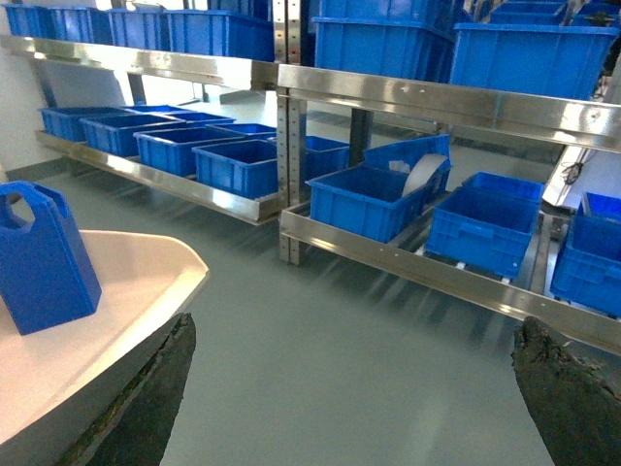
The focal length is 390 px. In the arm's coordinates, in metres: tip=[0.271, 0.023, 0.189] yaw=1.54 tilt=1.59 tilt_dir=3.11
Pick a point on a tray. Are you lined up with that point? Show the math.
Tray: at (117, 292)
Where the gripper would land, going straight down: below the image
Error right in the image ≈ -0.156 m
Error up in the image ≈ 0.151 m
Image right, in the arm's axes = (cos(yaw), sin(yaw)) = (cos(1.54), sin(1.54)) = (0.031, 1.000)
Image up, in the arm's axes = (-sin(yaw), cos(yaw)) = (-1.000, 0.031)
Move = error right × image right + error up × image up = -0.156 × (0.031, 1.000) + 0.151 × (-1.000, 0.031) = (-0.156, -0.151) m
Target = tip + move = (0.271, 0.023) + (-0.156, -0.151) = (0.115, -0.128) m
Length of the move = √((-0.156)² + (-0.151)²) = 0.217 m
Lined up (within 0.02 m)? 0.217 ≥ 0.02, so no
